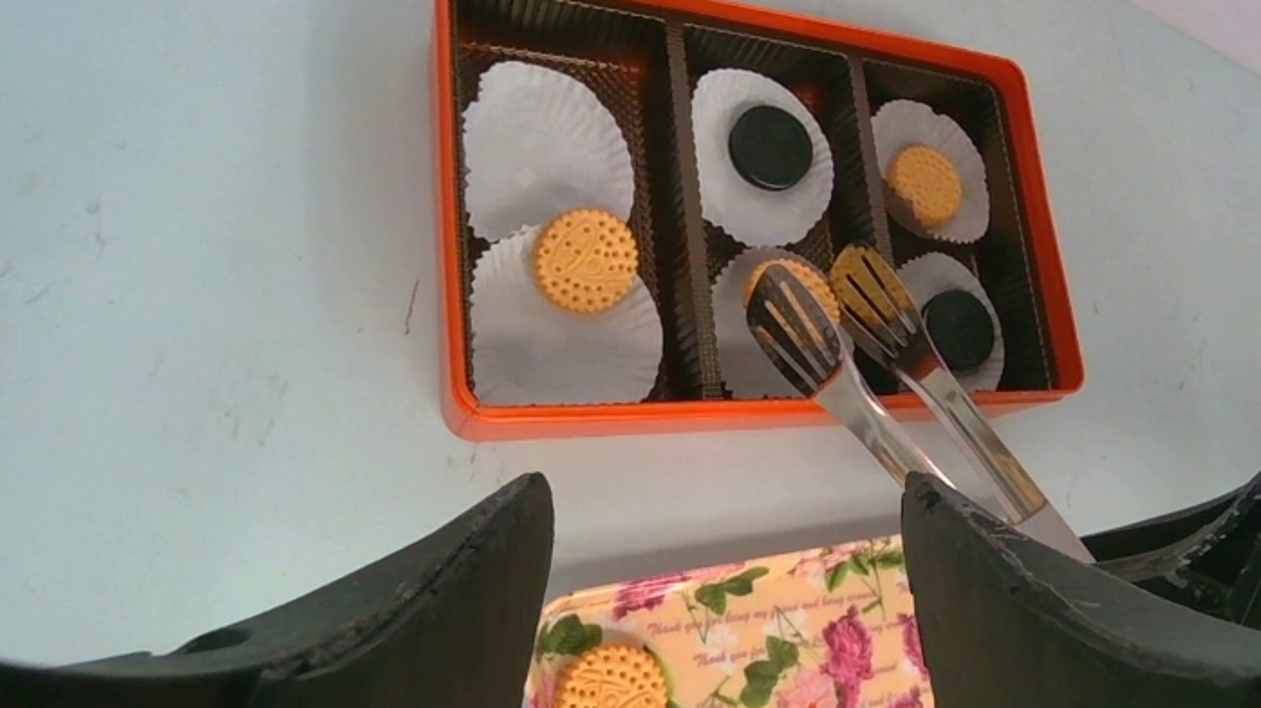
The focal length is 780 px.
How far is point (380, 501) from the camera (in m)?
0.32
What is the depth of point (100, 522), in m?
0.28
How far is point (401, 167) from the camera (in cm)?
34.8
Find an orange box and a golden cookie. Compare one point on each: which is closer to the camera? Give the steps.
Orange box: at (891, 65), depth ≈ 42.1 cm
Golden cookie: at (609, 692), depth ≈ 32.4 cm
Comparison: 32.4 < 42.1
Answer: golden cookie
